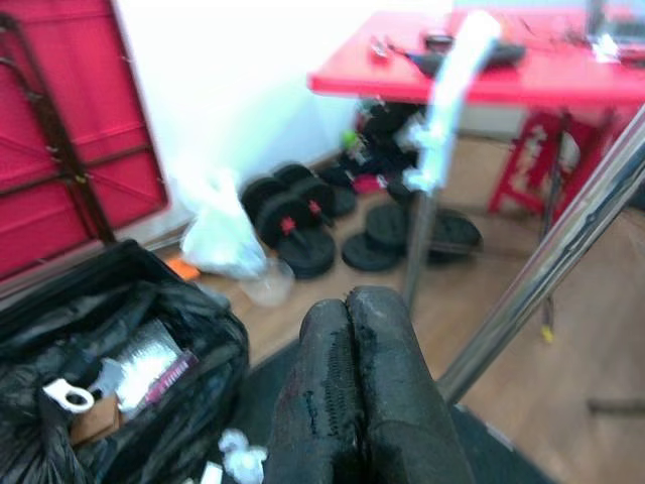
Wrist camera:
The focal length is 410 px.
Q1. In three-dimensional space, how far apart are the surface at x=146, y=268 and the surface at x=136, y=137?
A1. 37.7 cm

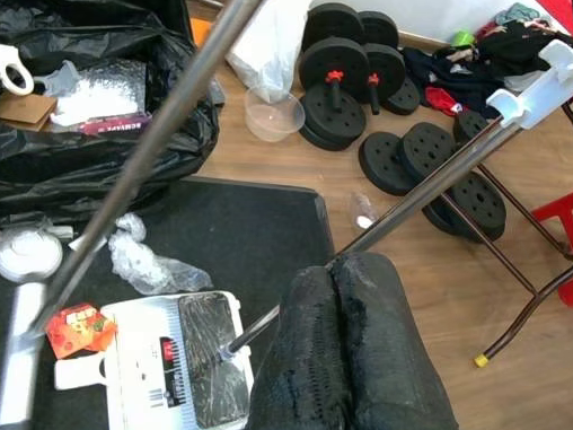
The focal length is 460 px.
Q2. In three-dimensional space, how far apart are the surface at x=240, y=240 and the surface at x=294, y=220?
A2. 14.8 cm

